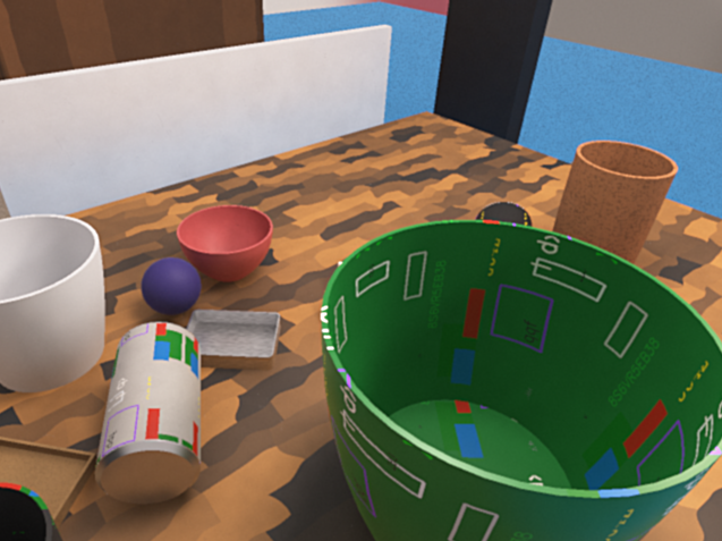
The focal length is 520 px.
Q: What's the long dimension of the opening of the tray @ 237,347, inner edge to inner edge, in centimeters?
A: 8.1
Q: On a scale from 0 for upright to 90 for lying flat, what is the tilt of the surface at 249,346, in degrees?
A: 90
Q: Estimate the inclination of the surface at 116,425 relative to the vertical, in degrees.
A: 57
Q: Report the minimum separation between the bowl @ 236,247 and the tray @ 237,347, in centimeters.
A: 4.7
